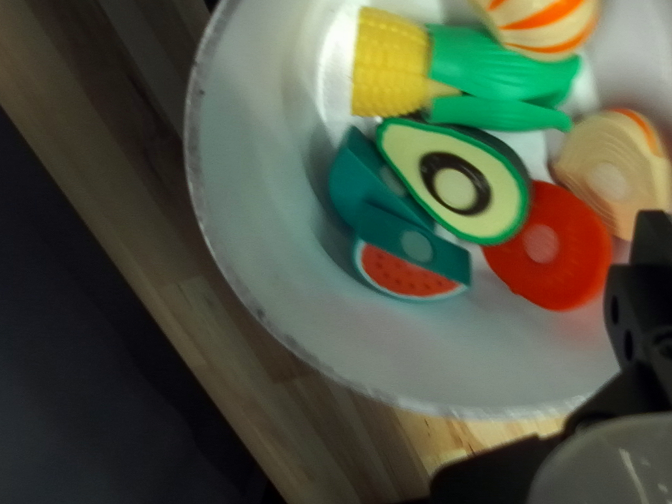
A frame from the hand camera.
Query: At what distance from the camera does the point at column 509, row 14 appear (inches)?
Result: 9in
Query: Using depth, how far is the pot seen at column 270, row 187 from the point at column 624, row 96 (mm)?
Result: 139mm
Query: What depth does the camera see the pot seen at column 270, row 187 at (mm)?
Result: 262mm
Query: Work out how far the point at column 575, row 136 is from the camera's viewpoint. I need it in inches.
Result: 10in
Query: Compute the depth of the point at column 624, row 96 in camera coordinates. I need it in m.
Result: 0.25m
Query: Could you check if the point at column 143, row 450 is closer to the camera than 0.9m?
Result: Yes
